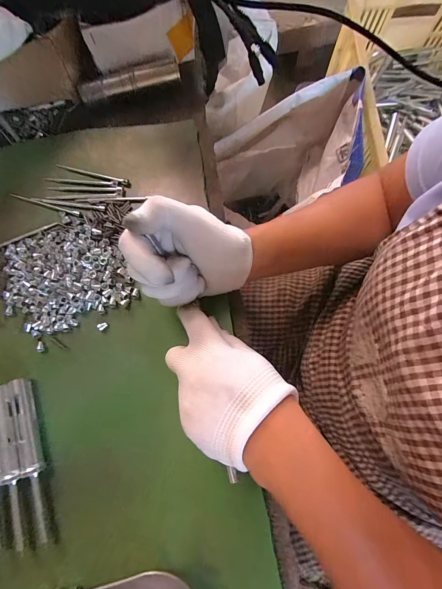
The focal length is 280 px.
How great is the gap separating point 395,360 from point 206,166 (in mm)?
277

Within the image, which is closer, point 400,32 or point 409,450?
point 409,450

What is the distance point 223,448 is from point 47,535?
0.645ft

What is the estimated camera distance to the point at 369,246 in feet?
0.981

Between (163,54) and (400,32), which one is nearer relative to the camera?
(163,54)

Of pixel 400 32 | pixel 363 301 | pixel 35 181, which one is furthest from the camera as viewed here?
pixel 400 32

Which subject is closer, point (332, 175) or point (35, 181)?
point (35, 181)

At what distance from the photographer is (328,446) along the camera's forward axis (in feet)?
0.640

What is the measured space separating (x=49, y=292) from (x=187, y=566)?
0.931ft

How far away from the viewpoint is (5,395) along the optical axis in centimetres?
27.0

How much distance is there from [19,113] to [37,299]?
0.241m

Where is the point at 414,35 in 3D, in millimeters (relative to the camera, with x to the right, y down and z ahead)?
(419, -557, 596)

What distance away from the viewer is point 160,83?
338 mm

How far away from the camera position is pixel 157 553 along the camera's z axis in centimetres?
23.9

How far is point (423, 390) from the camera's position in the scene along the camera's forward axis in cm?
17.6

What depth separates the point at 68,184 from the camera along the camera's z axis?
0.324m

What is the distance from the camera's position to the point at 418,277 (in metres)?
0.192

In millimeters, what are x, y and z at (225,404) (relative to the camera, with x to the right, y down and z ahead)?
(4, 80, 199)

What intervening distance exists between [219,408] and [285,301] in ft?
0.799

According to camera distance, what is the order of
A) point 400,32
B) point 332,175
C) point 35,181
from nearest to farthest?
point 35,181
point 332,175
point 400,32

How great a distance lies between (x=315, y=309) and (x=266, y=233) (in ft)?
0.596

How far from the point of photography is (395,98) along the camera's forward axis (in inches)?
24.70

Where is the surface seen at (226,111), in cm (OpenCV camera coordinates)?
(1.2, -34.1, 52.2)
